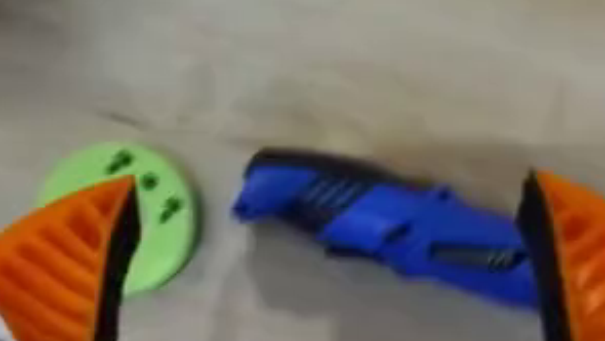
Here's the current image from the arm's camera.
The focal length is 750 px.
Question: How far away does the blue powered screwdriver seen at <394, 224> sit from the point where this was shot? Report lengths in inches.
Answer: Approx. 15.5 inches

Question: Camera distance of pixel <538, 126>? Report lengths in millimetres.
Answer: Approx. 434 millimetres

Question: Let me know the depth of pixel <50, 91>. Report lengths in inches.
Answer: Approx. 17.6 inches

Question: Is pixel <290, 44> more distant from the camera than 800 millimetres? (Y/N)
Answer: N

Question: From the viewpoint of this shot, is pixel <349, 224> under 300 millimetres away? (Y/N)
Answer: N

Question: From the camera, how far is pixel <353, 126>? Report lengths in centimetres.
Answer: Approx. 43.8 centimetres

